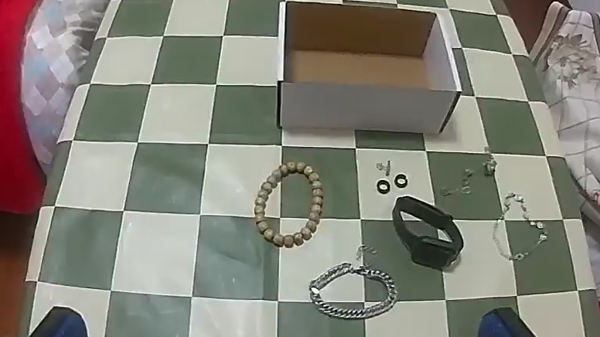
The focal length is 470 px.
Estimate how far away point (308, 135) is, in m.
0.491
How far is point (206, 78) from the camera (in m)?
0.529
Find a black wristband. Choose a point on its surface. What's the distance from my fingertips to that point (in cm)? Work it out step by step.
Where the fingertips would meet: at (278, 294), depth: about 13.1 cm
Black wristband: at (428, 252), depth: about 40.8 cm
Forward = object depth - fingertip depth = 40.8 - 13.1 = 27.7 cm
Right of the fingertips: about 13.4 cm
Down from the fingertips: about 3.8 cm
Straight-line distance = sqrt(forward^2 + right^2 + down^2) = sqrt(27.7^2 + 13.4^2 + 3.8^2) = 31.0 cm
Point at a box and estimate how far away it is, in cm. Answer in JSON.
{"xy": [355, 66], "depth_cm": 54.0}
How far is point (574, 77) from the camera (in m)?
0.842
